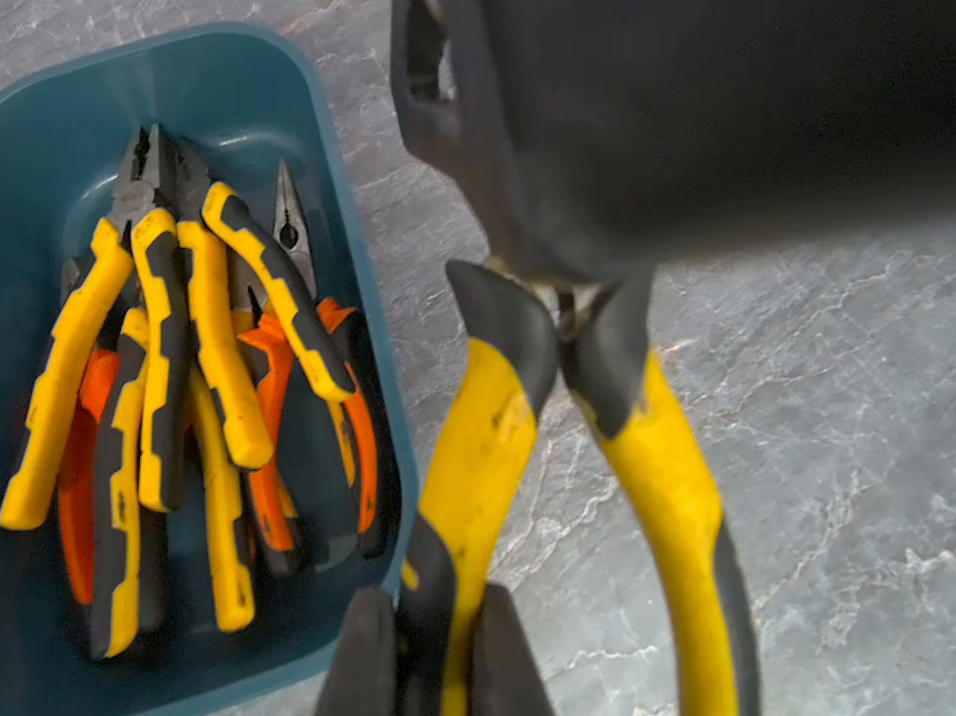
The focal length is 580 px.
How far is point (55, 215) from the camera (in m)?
0.29
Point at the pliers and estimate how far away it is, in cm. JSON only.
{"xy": [265, 342], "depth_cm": 23.5}
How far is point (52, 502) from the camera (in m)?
0.24
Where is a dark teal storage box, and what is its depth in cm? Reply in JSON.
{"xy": [226, 85], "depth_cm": 28.0}
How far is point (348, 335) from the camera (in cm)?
23.1
